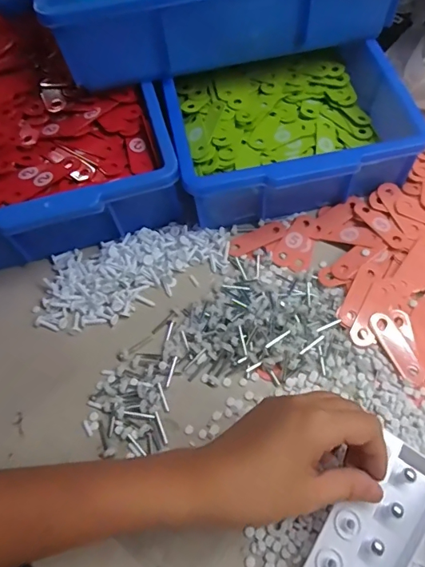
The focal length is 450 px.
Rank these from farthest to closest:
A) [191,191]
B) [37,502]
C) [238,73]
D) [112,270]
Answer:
1. [238,73]
2. [112,270]
3. [191,191]
4. [37,502]

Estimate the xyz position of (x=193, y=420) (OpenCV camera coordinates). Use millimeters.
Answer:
(-15, 117, 407)

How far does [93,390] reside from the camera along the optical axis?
0.423m

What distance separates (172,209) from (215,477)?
262 millimetres

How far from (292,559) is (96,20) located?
465mm

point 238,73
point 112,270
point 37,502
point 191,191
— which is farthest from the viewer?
point 238,73

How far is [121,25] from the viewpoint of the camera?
38.9cm

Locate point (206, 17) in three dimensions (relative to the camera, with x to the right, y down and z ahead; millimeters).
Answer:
(-6, -251, 399)

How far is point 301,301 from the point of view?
17.02 inches

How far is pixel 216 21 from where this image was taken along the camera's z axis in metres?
0.408

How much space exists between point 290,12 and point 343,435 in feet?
1.263

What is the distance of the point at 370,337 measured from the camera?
409 mm

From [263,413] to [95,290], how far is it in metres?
0.210

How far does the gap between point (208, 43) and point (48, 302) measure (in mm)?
305

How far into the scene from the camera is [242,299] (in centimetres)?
44.1

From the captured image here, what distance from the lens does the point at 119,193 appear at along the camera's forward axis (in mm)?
413

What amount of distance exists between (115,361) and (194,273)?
0.376 ft

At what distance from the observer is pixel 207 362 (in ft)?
1.392

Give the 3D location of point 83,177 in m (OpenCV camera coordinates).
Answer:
(-0.132, -0.110, 0.458)

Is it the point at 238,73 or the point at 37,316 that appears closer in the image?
the point at 37,316

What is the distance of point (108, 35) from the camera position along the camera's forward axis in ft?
1.300

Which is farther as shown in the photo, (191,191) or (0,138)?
(0,138)

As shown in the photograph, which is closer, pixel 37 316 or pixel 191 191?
pixel 191 191
